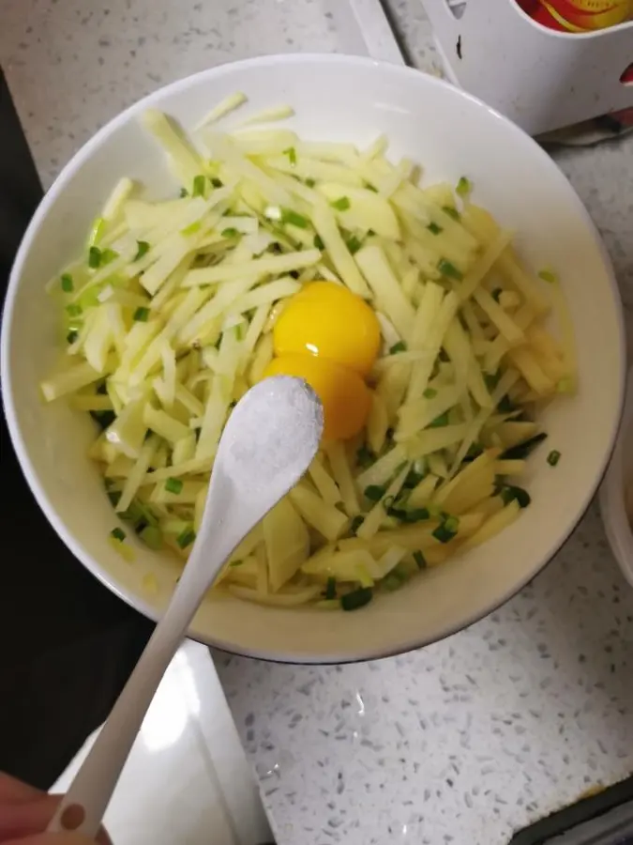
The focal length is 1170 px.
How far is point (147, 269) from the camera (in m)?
0.387
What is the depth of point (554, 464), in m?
0.364
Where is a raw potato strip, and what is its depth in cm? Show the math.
Location: (338, 250)
Edge pixels: (315, 206), (365, 297)
Size in the image = sqrt((365 - 315)**2 + (297 - 206)**2) = 104 px
Actual size ~ 3.5 cm
Depth = focal length * actual size / size in the image = 1170 * 3.5 / 104 = 39.4 cm
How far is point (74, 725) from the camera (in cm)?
45.4
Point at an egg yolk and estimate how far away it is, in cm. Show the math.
Location: (330, 391)
Edge pixels: (283, 355), (365, 422)
Size in the image = sqrt((365 - 283)**2 + (422 - 355)**2) = 106 px
Actual size ~ 3.4 cm
Depth = focal length * actual size / size in the image = 1170 * 3.4 / 106 = 37.5 cm
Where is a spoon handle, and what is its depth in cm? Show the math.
Location: (131, 709)
Edge pixels: (69, 830), (210, 562)
Size in the image = sqrt((210 - 69)**2 + (830 - 562)**2) = 303 px
Actual size ~ 7.7 cm
Depth = focal length * actual size / size in the image = 1170 * 7.7 / 303 = 29.7 cm
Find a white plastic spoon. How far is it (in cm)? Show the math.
Location: (228, 518)
Edge pixels: (67, 830), (299, 379)
Size in the image = sqrt((299 - 67)**2 + (830 - 379)**2) = 507 px
Actual size ~ 14.1 cm
Depth = focal length * actual size / size in the image = 1170 * 14.1 / 507 = 32.5 cm
